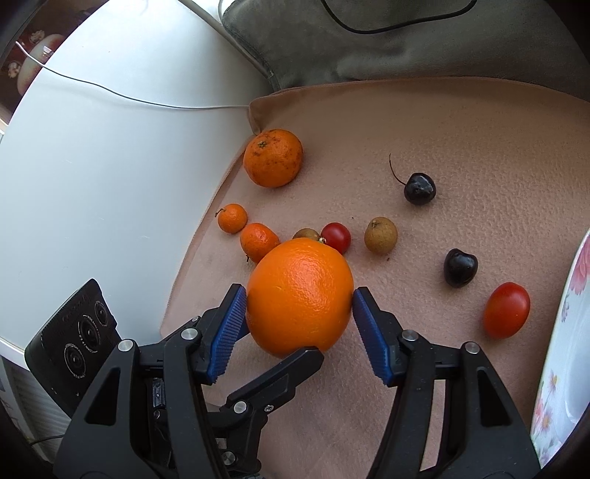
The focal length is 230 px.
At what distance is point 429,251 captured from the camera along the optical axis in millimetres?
140

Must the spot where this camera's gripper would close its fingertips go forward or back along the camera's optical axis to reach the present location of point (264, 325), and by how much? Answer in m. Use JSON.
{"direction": "back", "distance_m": 0.022}

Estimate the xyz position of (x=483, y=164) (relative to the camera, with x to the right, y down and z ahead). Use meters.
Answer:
(0.149, -0.055, 0.130)

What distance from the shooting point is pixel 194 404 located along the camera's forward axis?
4.3 cm

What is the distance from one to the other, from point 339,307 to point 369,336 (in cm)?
2.6

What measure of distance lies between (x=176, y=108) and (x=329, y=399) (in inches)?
14.76

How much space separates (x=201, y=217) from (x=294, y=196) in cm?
17.1

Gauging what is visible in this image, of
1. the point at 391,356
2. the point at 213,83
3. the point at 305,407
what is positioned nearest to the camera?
the point at 391,356

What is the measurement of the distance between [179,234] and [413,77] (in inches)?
14.87

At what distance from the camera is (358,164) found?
0.682 feet

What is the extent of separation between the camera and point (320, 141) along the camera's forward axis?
0.254m

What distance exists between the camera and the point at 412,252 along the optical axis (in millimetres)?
148

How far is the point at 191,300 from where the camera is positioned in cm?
27.9

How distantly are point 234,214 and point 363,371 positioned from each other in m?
0.216

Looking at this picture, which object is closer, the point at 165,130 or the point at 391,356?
the point at 391,356

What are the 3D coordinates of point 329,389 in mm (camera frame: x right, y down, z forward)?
(23, 113, 135)

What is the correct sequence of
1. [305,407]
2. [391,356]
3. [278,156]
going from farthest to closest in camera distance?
[278,156], [305,407], [391,356]

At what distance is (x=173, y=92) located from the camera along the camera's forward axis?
9.52 inches

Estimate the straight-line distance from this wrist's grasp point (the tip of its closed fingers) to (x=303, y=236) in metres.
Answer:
0.066

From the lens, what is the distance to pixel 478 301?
105 mm

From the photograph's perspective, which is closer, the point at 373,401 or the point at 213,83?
the point at 373,401

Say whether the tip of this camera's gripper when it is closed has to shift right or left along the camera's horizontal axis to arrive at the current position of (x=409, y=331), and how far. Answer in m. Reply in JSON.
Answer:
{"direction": "right", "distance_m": 0.042}

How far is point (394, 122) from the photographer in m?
0.198

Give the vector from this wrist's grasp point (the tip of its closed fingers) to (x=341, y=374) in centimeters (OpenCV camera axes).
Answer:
(3.0, 6.4, 0.8)

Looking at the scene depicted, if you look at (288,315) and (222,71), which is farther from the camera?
(222,71)

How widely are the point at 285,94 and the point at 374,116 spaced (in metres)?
0.153

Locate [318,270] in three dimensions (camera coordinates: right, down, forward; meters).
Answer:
(0.011, 0.019, 0.112)
